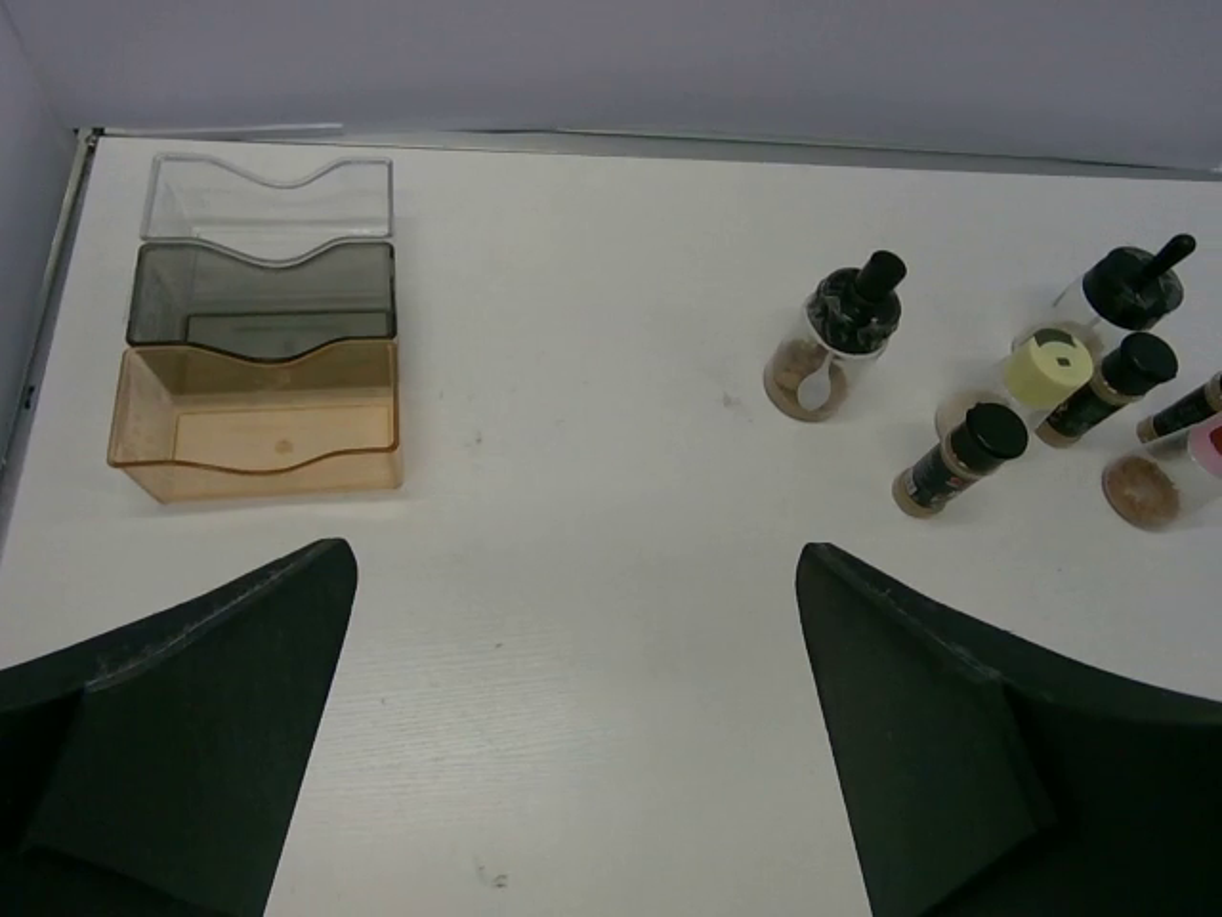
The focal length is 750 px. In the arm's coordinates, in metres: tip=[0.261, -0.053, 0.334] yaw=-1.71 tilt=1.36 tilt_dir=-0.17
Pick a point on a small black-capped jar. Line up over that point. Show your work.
Small black-capped jar: at (990, 438)
Spot straight below the gripper: (507, 750)
Error right in the image ≈ 0.280 m
Error up in the image ≈ 0.175 m
Image right, in the arm's axes = (cos(yaw), sin(yaw)) = (cos(-1.71), sin(-1.71)) = (-0.139, -0.990)
Image up, in the arm's axes = (-sin(yaw), cos(yaw)) = (0.990, -0.139)
Move = error right × image right + error up × image up = 0.280 × (-0.139, -0.990) + 0.175 × (0.990, -0.139) = (0.134, -0.302) m
Goal = tip + move = (0.261, -0.053) + (0.134, -0.302) = (0.395, -0.355) m
Distance to move = √(0.134² + (-0.302)²) = 0.330 m
Lined up already (within 0.02 m)? 0.330 ≥ 0.02, so no
